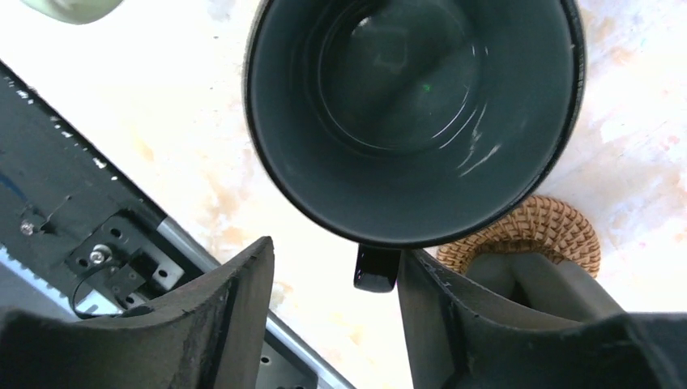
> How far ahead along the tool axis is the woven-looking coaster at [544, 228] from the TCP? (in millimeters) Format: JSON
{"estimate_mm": 37}
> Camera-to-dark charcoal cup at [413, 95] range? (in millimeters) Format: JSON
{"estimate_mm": 170}
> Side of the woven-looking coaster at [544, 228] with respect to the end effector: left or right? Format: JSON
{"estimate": "right"}
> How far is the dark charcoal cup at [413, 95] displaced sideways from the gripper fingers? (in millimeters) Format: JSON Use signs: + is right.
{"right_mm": 38}
